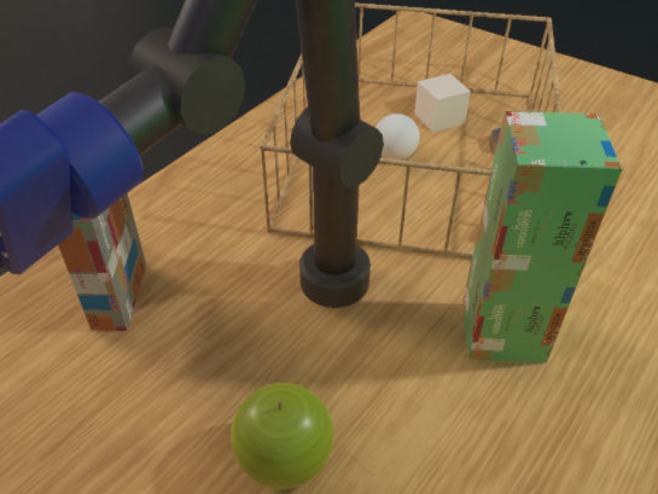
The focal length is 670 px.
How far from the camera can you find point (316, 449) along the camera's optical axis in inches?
19.35

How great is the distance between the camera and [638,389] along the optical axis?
0.60 m

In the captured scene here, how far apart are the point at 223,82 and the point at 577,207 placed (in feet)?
0.87

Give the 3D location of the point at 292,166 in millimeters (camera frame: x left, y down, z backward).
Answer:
(45, -100, -821)

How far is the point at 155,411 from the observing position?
22.71 inches

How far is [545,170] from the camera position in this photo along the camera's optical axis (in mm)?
467

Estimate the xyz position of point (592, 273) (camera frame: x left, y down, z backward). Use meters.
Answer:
(-0.273, 0.028, -0.700)

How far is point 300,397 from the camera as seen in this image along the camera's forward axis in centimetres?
50.5

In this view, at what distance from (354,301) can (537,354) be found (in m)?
0.18

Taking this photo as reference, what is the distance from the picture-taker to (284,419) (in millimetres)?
489

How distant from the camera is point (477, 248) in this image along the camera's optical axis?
1.966ft

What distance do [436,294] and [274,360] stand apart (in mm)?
180

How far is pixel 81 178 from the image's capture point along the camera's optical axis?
374 mm

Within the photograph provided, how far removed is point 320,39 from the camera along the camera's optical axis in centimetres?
46.9

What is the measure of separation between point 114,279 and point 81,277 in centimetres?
2.8

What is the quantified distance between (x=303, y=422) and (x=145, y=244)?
12.89 inches

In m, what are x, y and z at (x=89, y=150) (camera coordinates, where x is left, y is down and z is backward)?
(0.136, -0.055, -0.377)
